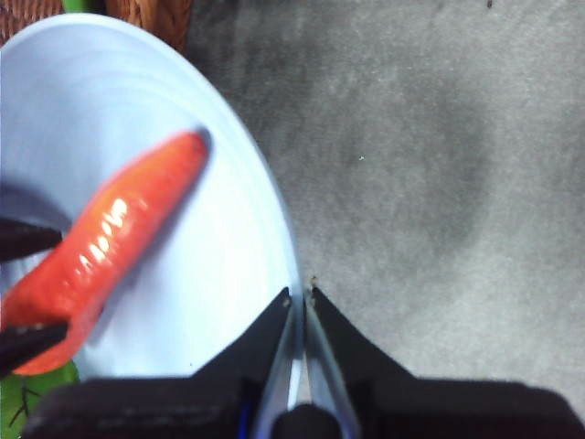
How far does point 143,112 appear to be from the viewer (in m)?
0.17

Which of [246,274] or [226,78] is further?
[226,78]

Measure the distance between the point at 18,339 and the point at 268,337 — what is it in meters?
0.13

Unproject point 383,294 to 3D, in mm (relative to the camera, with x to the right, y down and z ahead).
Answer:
(47, 43, 231)

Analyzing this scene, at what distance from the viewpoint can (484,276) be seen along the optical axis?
0.20m

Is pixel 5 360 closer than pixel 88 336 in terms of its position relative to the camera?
Yes

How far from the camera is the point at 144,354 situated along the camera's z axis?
189 millimetres

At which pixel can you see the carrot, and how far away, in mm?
[111,248], 165 mm

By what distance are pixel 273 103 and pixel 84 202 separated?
134 millimetres

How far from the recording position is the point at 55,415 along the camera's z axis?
53 mm

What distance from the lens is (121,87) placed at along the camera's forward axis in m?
0.16

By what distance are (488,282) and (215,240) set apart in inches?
5.26

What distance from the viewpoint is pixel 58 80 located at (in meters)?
0.17

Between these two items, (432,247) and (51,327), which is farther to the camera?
(432,247)

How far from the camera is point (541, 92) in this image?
19.3cm

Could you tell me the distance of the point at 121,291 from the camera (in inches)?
7.58

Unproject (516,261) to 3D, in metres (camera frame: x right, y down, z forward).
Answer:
(0.103, 0.020, 0.197)

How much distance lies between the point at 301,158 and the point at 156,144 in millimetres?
110
